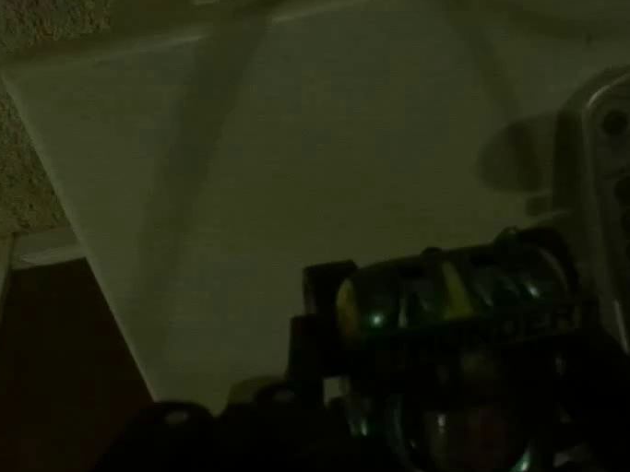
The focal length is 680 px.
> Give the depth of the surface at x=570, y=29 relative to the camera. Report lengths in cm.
20.6 cm
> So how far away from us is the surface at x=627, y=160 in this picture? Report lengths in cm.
20.7 cm
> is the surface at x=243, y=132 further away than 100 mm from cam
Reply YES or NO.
YES
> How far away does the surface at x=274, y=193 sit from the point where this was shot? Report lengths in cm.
22.2 cm
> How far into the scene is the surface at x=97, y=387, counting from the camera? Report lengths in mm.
756 mm
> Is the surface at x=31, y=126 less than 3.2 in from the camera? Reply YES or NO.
NO
